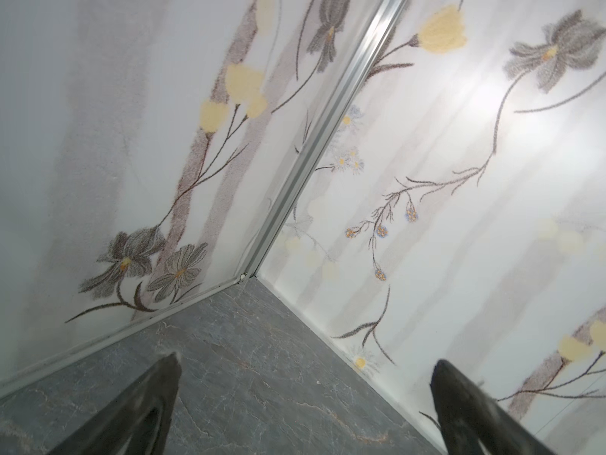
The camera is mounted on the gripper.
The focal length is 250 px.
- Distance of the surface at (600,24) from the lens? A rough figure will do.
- about 15 inches
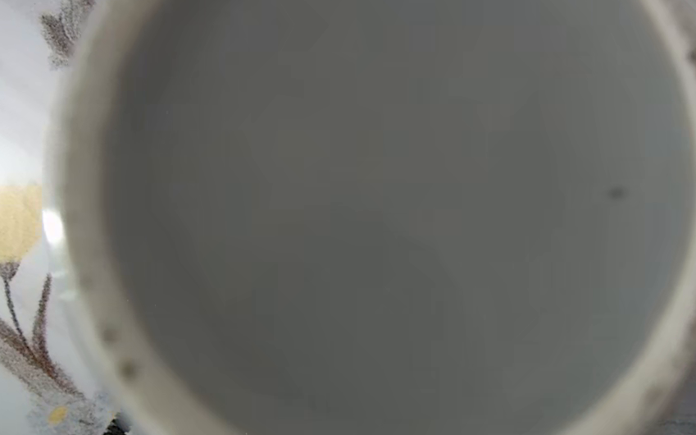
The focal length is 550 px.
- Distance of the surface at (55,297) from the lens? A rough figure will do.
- about 24 inches
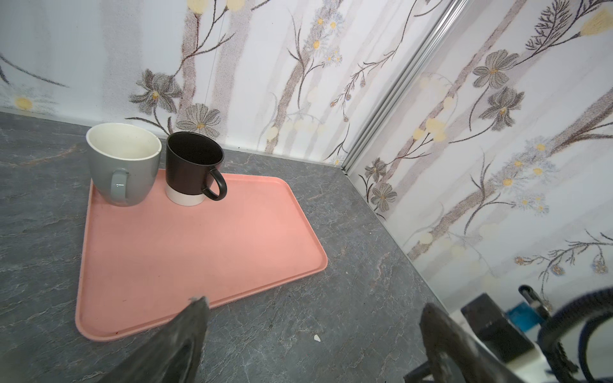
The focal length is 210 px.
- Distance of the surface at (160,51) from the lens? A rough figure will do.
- about 17 inches
